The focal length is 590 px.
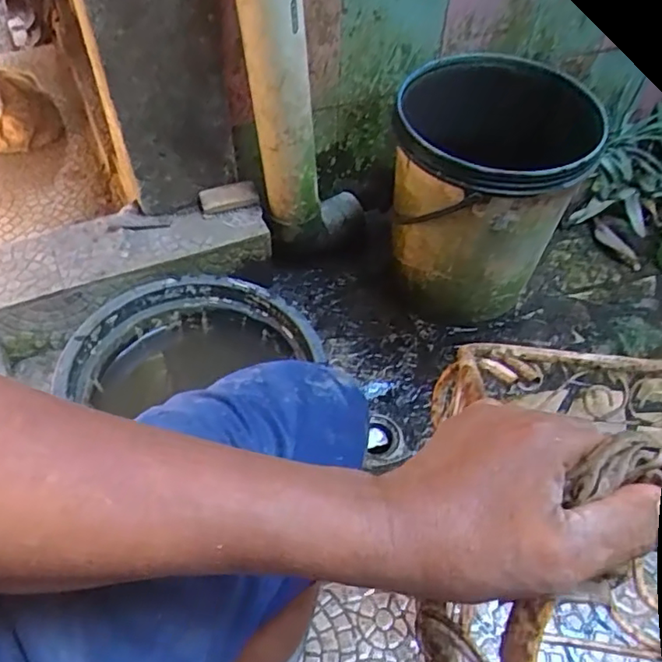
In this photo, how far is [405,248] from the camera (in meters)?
0.959

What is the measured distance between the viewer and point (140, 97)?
82.9cm

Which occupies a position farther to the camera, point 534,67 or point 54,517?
point 534,67

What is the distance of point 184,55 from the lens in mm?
843

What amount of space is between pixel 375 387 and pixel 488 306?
0.776 feet

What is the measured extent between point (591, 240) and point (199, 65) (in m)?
0.808

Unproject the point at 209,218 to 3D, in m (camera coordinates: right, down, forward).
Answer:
(-0.208, -0.192, 1.012)

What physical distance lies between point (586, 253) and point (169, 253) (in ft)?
2.620

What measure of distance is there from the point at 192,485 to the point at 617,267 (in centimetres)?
110.8

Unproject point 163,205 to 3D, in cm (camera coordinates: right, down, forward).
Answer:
(-28.5, -21.3, 101.0)

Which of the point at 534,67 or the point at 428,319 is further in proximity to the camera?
the point at 428,319

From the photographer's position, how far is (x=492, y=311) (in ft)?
3.384

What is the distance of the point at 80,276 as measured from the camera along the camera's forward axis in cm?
93.0

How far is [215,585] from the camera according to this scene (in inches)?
14.15

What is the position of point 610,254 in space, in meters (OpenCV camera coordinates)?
(0.551, -0.151, 1.168)

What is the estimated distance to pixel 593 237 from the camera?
1186 mm

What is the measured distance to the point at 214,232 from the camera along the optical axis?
99.8 cm

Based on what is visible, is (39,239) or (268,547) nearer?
(268,547)

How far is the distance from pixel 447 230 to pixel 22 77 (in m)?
0.961

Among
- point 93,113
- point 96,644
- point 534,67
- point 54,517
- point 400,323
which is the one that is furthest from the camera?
point 93,113

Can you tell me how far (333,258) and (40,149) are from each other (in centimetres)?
65.8

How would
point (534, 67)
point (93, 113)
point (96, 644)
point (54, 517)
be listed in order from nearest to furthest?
point (54, 517)
point (96, 644)
point (534, 67)
point (93, 113)

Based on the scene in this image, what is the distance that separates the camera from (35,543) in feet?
0.760
